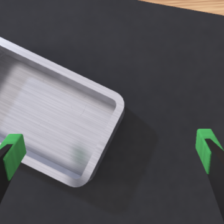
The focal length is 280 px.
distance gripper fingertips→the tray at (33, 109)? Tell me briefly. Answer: Around 5.3 inches to the tray.
